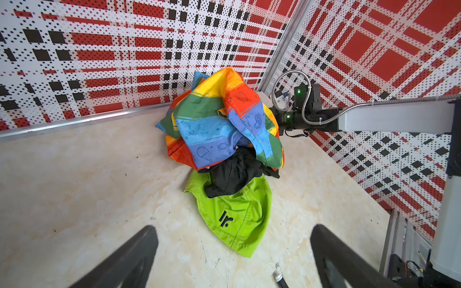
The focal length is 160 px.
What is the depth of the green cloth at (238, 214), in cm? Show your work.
Real size ≈ 16.4 cm
Edge pixels: (200, 212), (269, 216)
Size in pixels = √((269 − 200)² + (216 − 212)²) = 69 px
Distance from the camera = focal length × real size ÷ size in pixels = 160 × 16.4 ÷ 69 = 38.0 cm
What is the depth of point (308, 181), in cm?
54.2
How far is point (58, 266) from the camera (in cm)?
24.8
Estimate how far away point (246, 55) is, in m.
0.672
